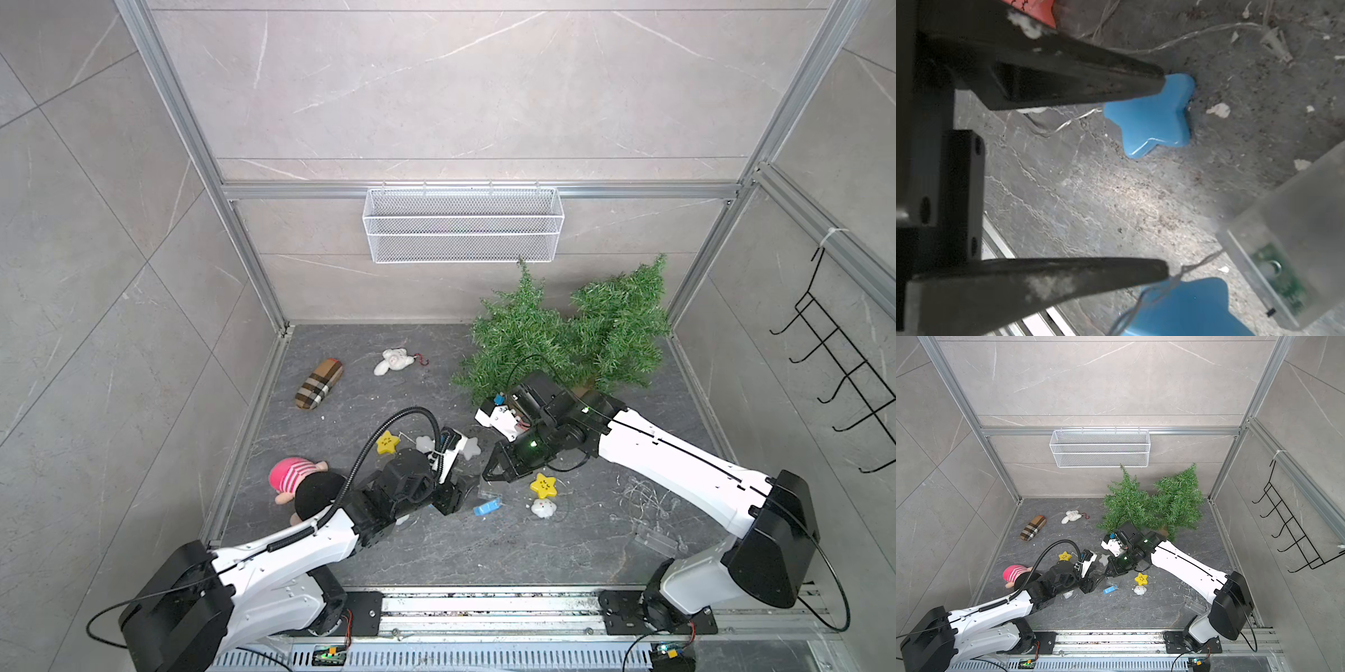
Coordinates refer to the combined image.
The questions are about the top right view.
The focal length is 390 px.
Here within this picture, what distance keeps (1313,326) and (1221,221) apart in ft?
0.233

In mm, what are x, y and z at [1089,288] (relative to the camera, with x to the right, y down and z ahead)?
(-11, 37, 123)

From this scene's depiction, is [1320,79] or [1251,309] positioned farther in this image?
[1251,309]

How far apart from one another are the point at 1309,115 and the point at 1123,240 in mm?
136

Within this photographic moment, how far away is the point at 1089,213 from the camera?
0.291 metres

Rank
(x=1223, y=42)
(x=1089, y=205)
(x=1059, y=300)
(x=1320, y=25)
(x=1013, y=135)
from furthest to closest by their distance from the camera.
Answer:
(x=1013, y=135) > (x=1089, y=205) > (x=1223, y=42) > (x=1320, y=25) > (x=1059, y=300)

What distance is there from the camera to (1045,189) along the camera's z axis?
31.0cm

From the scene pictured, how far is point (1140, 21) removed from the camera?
26.1 cm

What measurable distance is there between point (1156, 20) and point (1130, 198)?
110 mm

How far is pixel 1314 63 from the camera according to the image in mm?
218

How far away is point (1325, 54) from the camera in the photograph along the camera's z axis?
8.49 inches

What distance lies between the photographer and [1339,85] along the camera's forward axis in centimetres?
21.3

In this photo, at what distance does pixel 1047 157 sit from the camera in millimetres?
307

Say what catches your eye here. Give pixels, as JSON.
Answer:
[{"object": "blue star", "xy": [1193, 334]}]

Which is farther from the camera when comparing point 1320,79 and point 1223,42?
point 1223,42

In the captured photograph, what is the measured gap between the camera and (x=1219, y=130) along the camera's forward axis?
0.794 feet

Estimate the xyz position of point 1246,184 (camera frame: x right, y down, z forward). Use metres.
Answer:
(0.071, 0.010, 0.237)

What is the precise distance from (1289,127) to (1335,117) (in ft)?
0.068
